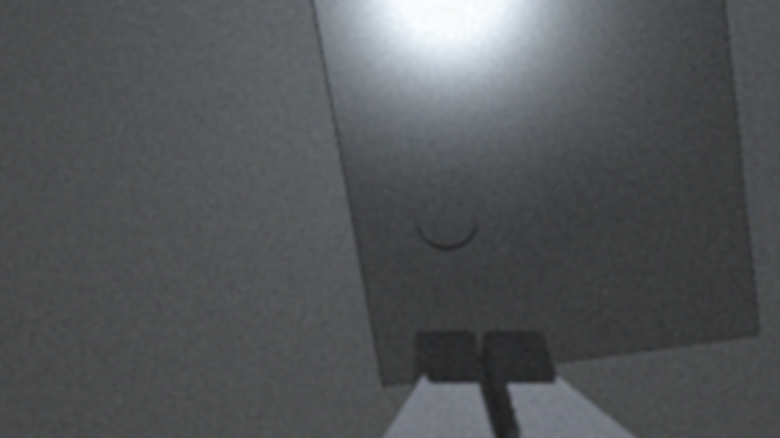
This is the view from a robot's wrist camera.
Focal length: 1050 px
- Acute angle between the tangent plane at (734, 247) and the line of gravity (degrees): 90
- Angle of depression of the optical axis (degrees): 77
